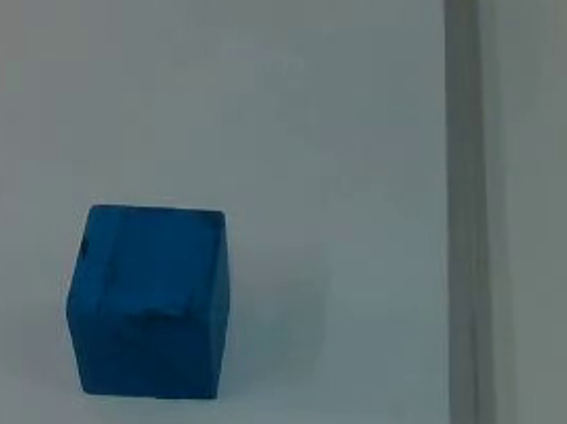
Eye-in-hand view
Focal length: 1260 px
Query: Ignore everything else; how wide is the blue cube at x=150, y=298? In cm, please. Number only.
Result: 5.8
